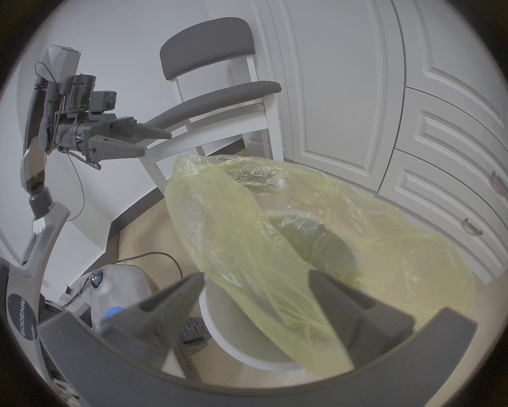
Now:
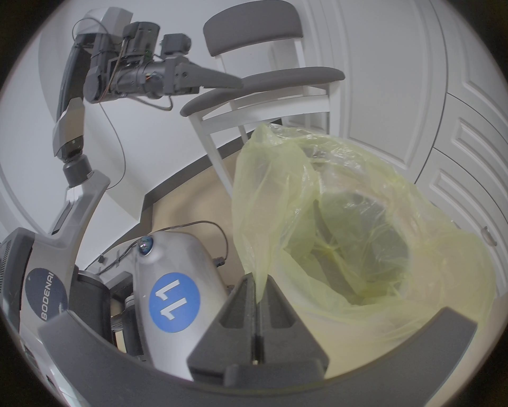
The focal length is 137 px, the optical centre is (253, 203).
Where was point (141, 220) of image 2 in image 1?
[107, 249]
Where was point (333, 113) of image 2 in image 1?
[272, 129]
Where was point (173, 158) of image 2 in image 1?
[137, 183]
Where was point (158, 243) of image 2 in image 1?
[107, 276]
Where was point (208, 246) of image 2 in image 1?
[170, 275]
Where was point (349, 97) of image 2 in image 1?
[302, 110]
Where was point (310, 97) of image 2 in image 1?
[247, 116]
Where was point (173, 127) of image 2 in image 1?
hidden
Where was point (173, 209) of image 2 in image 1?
[138, 237]
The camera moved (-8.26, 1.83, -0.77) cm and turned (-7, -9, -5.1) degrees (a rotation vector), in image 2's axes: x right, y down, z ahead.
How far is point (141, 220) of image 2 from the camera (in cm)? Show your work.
Same point in image 1: (107, 249)
Lens distortion: too large to triangulate
Depth by eye ≈ 64.1 cm
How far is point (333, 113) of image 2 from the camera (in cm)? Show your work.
Same point in image 1: (272, 129)
Lens distortion: too large to triangulate
Depth by eye ≈ 24.9 cm
